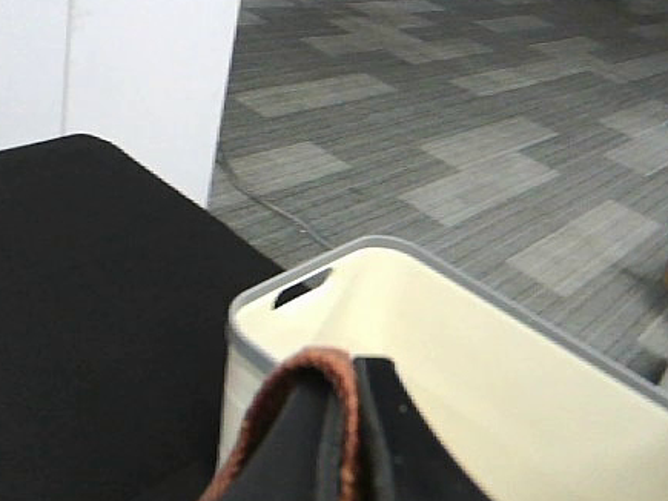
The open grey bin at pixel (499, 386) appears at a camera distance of 75 cm.
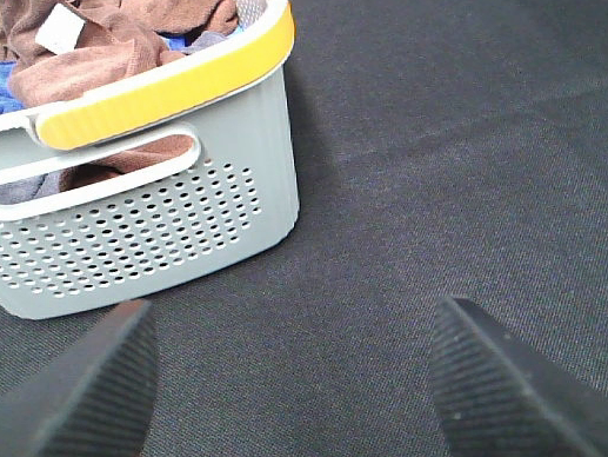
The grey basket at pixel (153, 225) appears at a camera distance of 36 cm.
